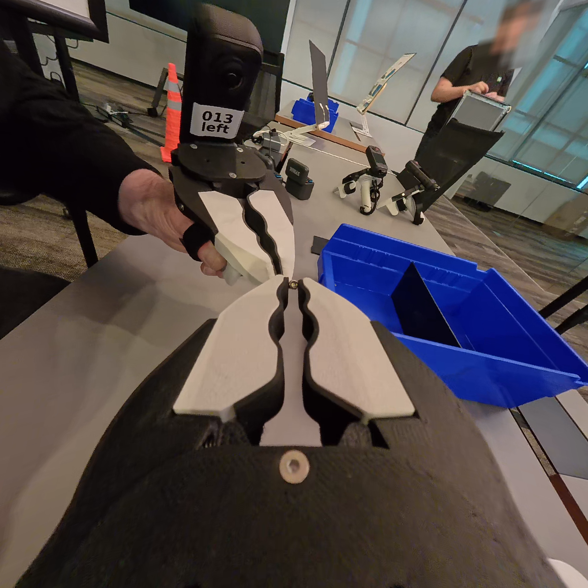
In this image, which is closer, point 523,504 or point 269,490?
point 269,490

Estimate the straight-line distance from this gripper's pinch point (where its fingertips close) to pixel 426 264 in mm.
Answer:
353

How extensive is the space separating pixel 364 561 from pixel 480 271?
1.629 feet

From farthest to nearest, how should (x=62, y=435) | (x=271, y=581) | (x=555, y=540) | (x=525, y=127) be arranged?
(x=525, y=127) > (x=555, y=540) > (x=62, y=435) > (x=271, y=581)

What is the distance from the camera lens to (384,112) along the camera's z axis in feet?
13.87

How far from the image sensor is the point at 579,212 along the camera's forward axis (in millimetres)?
4393

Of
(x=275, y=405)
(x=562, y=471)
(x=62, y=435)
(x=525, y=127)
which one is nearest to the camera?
(x=275, y=405)

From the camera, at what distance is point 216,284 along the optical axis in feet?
1.16

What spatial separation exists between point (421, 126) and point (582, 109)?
92.86 inches

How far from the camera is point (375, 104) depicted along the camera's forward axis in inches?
163.57

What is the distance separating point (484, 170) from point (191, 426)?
5943mm

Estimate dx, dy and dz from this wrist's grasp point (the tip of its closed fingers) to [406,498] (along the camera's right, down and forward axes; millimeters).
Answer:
(21, 46, -99)

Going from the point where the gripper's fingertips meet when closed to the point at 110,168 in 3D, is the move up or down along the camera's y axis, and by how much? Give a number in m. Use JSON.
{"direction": "up", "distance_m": 0.121}

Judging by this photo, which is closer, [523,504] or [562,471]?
[523,504]

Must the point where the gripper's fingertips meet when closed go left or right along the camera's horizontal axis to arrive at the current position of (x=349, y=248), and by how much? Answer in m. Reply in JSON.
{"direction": "right", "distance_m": 0.091}

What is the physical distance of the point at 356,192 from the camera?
93.5 centimetres

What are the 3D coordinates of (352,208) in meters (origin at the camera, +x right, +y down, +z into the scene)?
(0.187, -0.275, 0.791)

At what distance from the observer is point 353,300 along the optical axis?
0.42 metres

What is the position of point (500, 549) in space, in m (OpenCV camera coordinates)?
(0.034, 0.042, 0.041)

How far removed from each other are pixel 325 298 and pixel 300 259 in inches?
14.46

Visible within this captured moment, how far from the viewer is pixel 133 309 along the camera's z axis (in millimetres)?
287

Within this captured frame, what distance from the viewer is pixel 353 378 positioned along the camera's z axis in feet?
0.24

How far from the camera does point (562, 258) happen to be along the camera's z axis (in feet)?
12.21

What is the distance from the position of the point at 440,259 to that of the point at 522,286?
9.629 ft

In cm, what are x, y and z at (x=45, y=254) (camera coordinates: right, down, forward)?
(-116.9, -18.8, 116.2)

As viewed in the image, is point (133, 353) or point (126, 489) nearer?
point (126, 489)

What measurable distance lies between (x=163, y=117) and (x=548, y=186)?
6389mm
